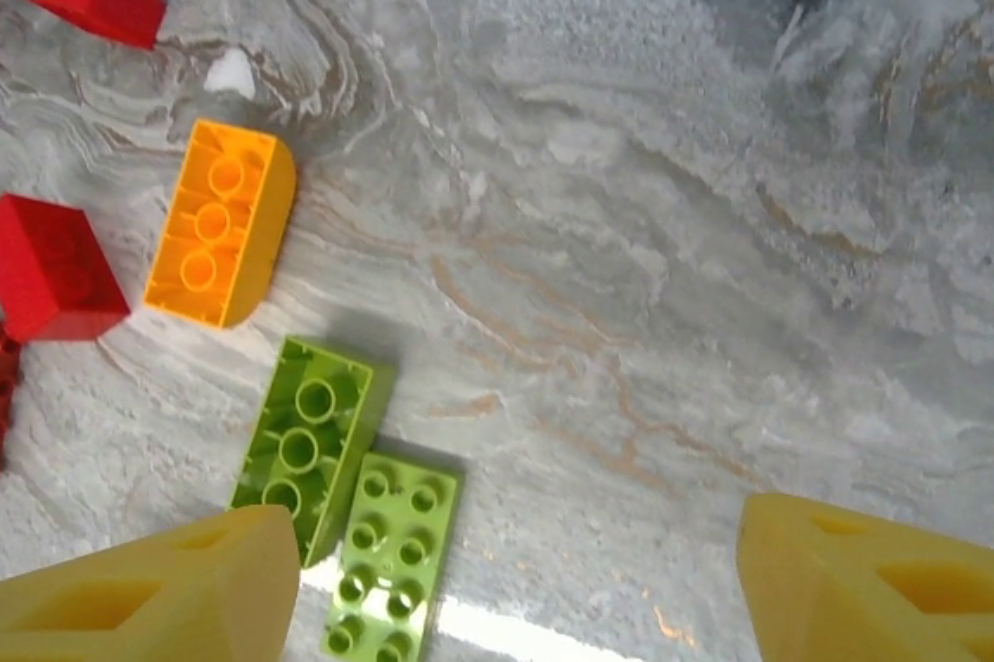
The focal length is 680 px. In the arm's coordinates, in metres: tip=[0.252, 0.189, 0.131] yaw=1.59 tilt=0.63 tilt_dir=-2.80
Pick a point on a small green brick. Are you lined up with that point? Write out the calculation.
Small green brick: at (405, 502)
Spot straight below the gripper: (601, 448)
Error right in the image ≈ -0.058 m
Error up in the image ≈ -0.016 m
Image right, in the arm's axes = (cos(yaw), sin(yaw)) = (cos(1.59), sin(1.59)) = (-0.019, 1.000)
Image up, in the arm's axes = (-sin(yaw), cos(yaw)) = (-1.000, -0.019)
Move = error right × image right + error up × image up = -0.058 × (-0.019, 1.000) + (-0.016) × (-1.000, -0.019) = (0.017, -0.058) m
New position = tip + move = (0.252, 0.189) + (0.017, -0.058) = (0.269, 0.131) m
Distance to move = √(0.017² + (-0.058)²) = 0.060 m
Lined up (within 0.02 m)? 0.060 ≥ 0.02, so no
